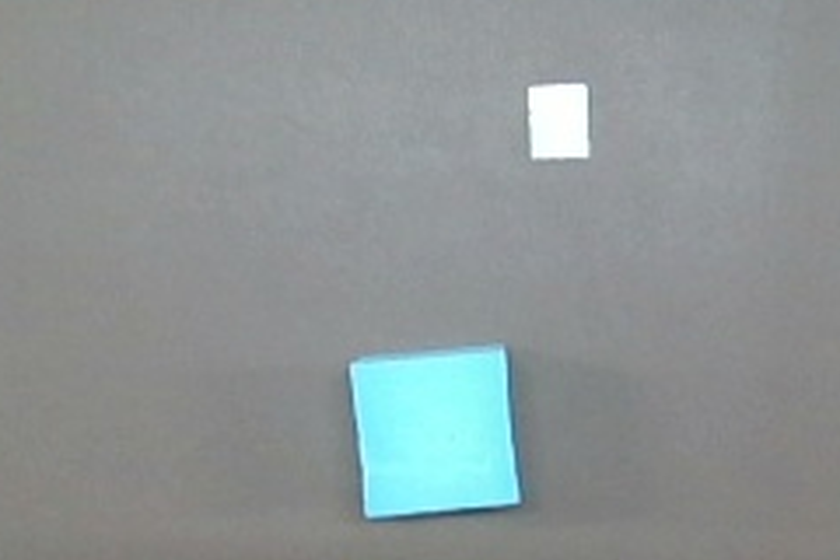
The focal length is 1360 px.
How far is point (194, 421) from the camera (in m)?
0.58
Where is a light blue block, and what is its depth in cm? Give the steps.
Position in the image: (432, 407)
Edges: (428, 354), (442, 511)
Size in pixels = √((442 − 428)² + (511 − 354)²) = 158 px
Actual size ≈ 6.4 cm
Distance = focal length × actual size ÷ size in pixels = 1360 × 6.4 ÷ 158 = 55.1 cm
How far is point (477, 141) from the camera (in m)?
0.56
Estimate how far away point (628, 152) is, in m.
0.56
